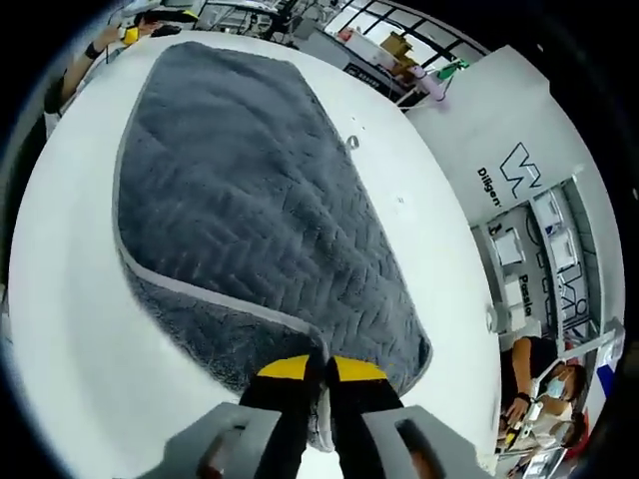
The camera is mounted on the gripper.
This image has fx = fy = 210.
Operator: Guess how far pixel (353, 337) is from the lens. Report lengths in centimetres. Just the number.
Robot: 19.9
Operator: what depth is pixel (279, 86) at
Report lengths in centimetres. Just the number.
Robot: 27.7
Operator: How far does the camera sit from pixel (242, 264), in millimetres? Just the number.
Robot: 161
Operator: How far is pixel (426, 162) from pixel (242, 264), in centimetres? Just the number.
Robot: 74.1
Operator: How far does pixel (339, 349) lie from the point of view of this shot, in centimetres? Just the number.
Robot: 18.6
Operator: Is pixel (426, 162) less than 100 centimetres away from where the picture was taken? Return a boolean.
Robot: true
